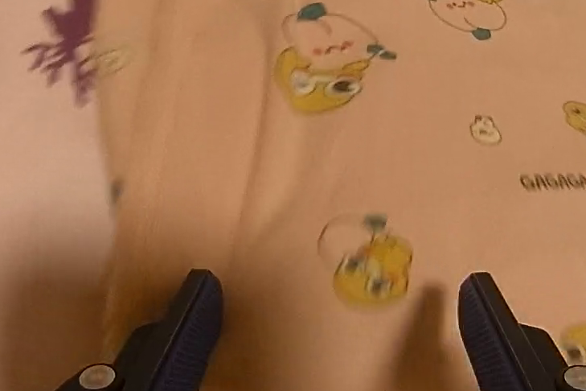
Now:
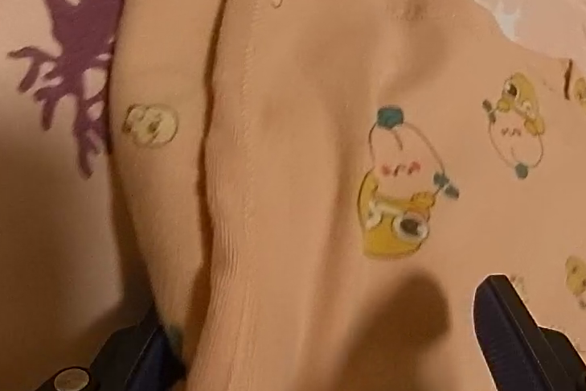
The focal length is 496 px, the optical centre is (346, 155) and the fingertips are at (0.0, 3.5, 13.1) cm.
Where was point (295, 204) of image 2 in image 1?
[227, 85]
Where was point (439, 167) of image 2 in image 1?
[372, 40]
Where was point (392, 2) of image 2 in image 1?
out of view
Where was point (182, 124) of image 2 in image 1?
[137, 55]
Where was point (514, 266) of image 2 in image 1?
[484, 109]
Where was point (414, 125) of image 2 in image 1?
[339, 13]
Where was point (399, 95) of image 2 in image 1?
out of view
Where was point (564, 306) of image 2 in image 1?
[566, 143]
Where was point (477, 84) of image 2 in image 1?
out of view
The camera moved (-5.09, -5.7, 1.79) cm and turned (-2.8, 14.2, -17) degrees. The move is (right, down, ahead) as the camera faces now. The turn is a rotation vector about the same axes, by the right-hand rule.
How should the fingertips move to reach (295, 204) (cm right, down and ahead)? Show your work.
Match in image 1: (227, 85)
Lens distortion: small
With the camera's turn undone = (227, 85) rotated by (2.8, -14.2, 17) degrees = (119, -2)
Disparity in y = -2 - 204 = -206 px
Pixels from centre = -2 - 155 = -157 px
Depth = (focal length * move down - pixels from centre * move ahead) / disparity = (496 * (-5.7) - (-157) * 1.79) / (-206) = (-2827.2 - (-281.03)) / (-206) = -2546.17 / (-206) = 12.4 cm
Right of the camera = (x - centre x) * depth / focal length = (295 - 346) * 12.4 / 496 = -1.3 cm
Down from the camera = (y - centre y) * depth / focal length = (204 - 155) * 12.4 / 496 = 1.2 cm
Offset = (right, down, depth) - fingertips = (-1.3, 1.2, 12.4) - (0.0, 3.5, 13.1) = (-1.3, -2.3, -0.7) cm
Between the fingers? no
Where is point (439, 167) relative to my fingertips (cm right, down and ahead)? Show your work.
Match in image 1: (372, 40)
Lens distortion: small
With the camera's turn undone = (372, 40) rotated by (2.8, -14.2, 17) degrees = (286, 8)
Disparity in y = 8 - 167 = -159 px
Pixels from centre = 8 - 155 = -147 px
Depth = (focal length * move down - pixels from centre * move ahead) / disparity = (496 * (-5.7) - (-147) * 1.79) / (-159) = (-2827.2 - (-263.13)) / (-159) = -2564.07 / (-159) = 16.1 cm
Right of the camera = (x - centre x) * depth / focal length = (439 - 346) * 16.1 / 496 = 3.0 cm
Down from the camera = (y - centre y) * depth / focal length = (167 - 155) * 16.1 / 496 = 0.4 cm
Offset = (right, down, depth) - fingertips = (3.0, 0.4, 16.1) - (0.0, 3.5, 13.1) = (3.0, -3.1, 3.0) cm
Between the fingers? no
